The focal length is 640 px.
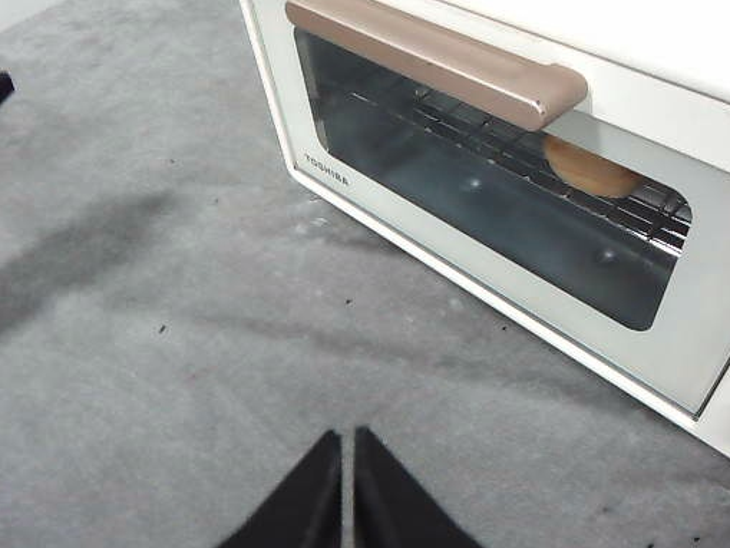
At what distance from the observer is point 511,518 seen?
322mm

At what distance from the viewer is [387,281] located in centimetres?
43.0

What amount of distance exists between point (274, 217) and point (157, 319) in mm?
115

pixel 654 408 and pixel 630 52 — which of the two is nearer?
pixel 630 52

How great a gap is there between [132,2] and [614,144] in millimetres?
661

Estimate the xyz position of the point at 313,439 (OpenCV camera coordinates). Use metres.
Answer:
(-0.029, 0.094, 0.363)

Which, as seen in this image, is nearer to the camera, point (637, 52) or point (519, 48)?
point (637, 52)

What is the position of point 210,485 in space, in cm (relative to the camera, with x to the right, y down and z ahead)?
(-8.6, 11.7, 35.2)

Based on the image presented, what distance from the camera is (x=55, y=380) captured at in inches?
16.16

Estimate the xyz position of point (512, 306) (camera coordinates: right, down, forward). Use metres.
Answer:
(0.083, 0.018, 0.368)

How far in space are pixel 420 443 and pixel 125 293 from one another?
0.237 m

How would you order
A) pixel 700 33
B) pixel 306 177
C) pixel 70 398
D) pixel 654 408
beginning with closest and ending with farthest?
1. pixel 700 33
2. pixel 654 408
3. pixel 70 398
4. pixel 306 177

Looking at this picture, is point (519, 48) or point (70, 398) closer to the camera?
point (519, 48)

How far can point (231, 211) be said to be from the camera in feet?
1.619

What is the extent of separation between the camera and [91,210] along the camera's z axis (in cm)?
51.5

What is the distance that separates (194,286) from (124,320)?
0.052m

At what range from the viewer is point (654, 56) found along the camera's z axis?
8.25 inches

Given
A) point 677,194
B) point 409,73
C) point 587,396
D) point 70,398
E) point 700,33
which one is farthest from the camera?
point 70,398

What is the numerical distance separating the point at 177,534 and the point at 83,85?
47.5cm

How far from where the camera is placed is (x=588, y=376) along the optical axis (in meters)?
0.367

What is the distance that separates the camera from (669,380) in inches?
12.01

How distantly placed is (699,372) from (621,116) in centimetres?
12.5

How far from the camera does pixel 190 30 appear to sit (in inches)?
26.70
